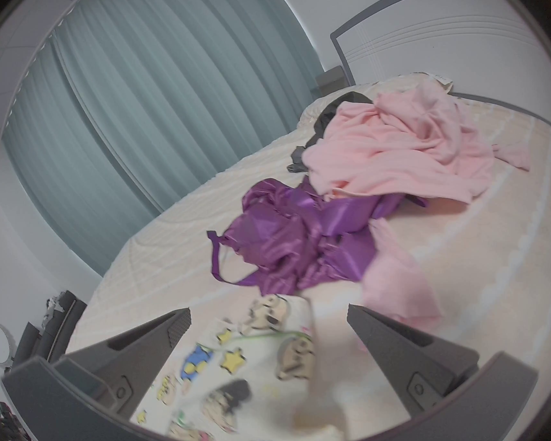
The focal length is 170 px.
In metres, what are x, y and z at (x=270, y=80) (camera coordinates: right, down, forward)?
(-0.025, -1.023, 1.016)

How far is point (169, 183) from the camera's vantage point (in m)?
1.19

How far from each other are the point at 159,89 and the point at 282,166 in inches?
46.70

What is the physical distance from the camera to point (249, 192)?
34.3cm

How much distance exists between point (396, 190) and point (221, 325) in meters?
0.23

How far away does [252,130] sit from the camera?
1.13m

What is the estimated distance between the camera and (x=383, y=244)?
0.14m

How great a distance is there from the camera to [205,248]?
0.34 m

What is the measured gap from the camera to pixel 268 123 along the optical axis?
1.14m

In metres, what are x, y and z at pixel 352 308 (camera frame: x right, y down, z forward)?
(0.046, 0.051, 0.087)

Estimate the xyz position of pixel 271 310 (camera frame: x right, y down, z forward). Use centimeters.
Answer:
(-0.2, 7.9, 13.6)

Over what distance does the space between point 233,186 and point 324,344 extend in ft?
1.78

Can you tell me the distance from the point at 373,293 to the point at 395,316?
0.03 metres

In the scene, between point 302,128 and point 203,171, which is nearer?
point 302,128

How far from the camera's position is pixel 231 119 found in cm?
106.5

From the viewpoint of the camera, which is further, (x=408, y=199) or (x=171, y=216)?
(x=171, y=216)

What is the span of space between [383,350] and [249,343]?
0.11 meters

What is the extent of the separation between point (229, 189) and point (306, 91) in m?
1.17

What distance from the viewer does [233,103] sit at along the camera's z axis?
3.321ft

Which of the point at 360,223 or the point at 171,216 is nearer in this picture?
the point at 360,223

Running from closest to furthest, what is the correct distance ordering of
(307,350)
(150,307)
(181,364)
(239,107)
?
(307,350)
(181,364)
(150,307)
(239,107)

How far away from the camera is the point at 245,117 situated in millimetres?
1077

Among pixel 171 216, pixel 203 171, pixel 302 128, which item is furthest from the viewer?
pixel 203 171
